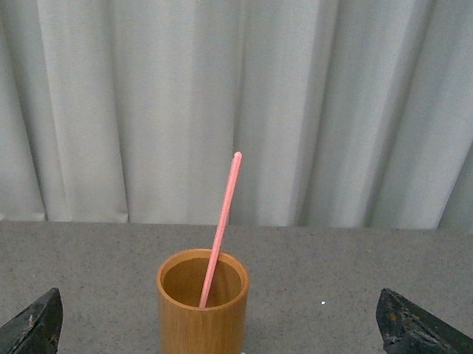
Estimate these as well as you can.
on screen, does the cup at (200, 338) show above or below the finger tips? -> Below.
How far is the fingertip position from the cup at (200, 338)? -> 23.8 centimetres.
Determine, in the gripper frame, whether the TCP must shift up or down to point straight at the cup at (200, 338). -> Down.
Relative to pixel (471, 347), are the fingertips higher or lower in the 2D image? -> Higher.
